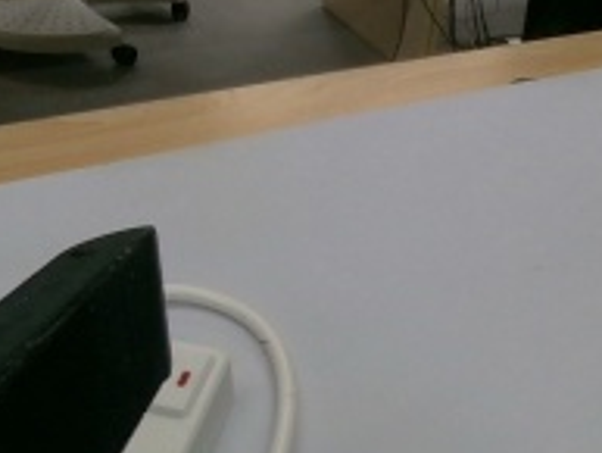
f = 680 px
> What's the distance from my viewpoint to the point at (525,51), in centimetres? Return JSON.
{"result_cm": 60.5}
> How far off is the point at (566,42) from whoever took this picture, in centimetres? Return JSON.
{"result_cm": 62.9}
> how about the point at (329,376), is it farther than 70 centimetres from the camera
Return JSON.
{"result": false}
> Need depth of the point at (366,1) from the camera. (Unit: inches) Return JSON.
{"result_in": 74.8}
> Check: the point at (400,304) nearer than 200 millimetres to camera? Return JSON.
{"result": false}
